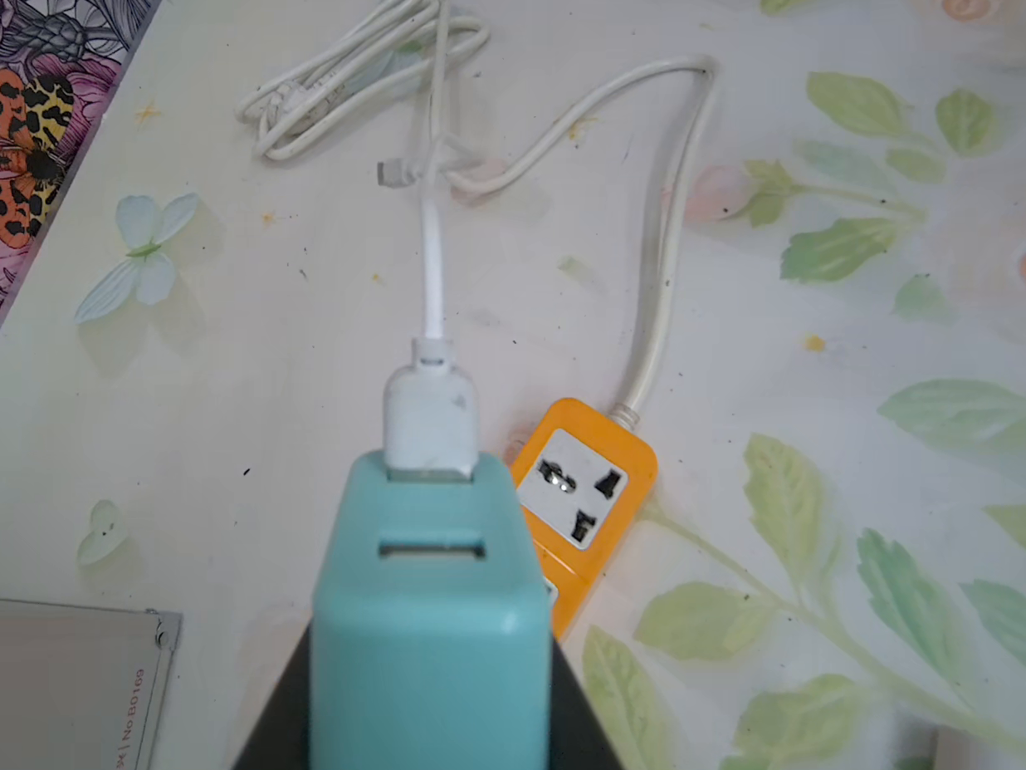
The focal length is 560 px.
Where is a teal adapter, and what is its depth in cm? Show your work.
Location: (432, 612)
Opposite edges: (311, 643), (552, 646)
Apparent span = sqrt((552 - 311)^2 + (646 - 643)^2) = 241 px
Actual span ≈ 2.7 cm
Depth = focal length * actual span / apparent span = 560 * 2.7 / 241 = 6.3 cm
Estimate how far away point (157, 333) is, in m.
0.38
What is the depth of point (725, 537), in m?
0.23
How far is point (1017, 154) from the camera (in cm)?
25.8
